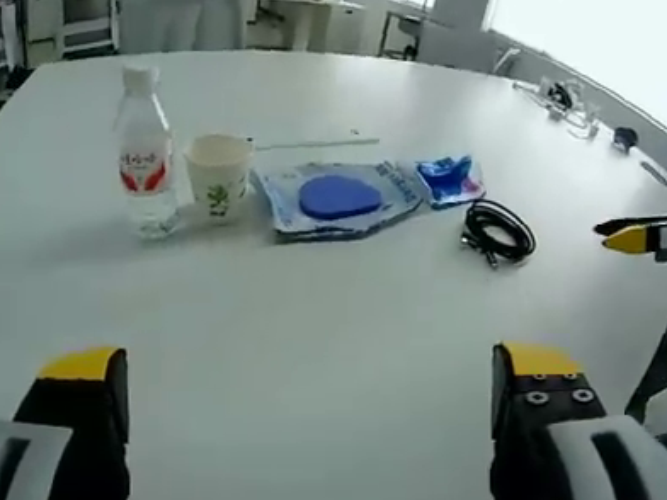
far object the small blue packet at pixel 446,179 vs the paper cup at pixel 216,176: The small blue packet
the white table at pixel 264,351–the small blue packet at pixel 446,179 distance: 38.2 cm
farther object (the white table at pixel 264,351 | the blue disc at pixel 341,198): The blue disc
